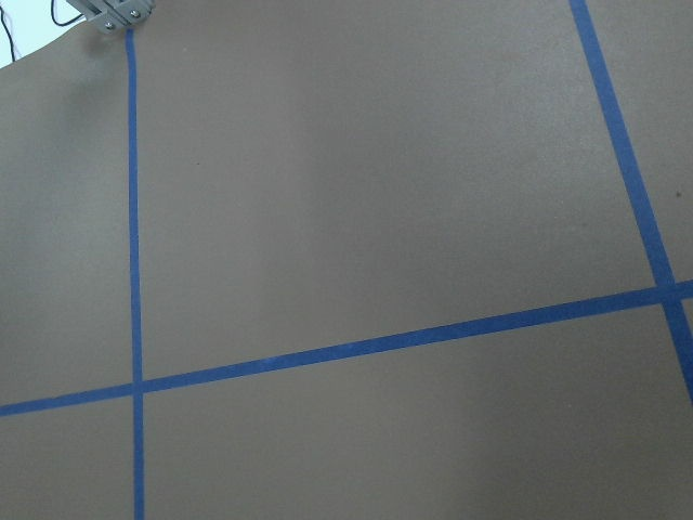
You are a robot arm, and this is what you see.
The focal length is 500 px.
further back: the spot at (x=492, y=191) or the spot at (x=14, y=268) - The spot at (x=14, y=268)
the spot at (x=666, y=208) observed depth - 30.2 centimeters
camera range to the spot at (x=662, y=275) - 29.6 centimeters
the spot at (x=623, y=25) vs the spot at (x=629, y=445) nearer - The spot at (x=629, y=445)
line length the spot at (x=666, y=208) to the spot at (x=662, y=275) - 4.2 centimeters
distance the spot at (x=492, y=191) to the spot at (x=629, y=445) - 17.5 centimeters
depth at the spot at (x=684, y=381) - 28.0 centimeters
distance between the spot at (x=14, y=268) and the spot at (x=684, y=381) - 57.9 centimeters
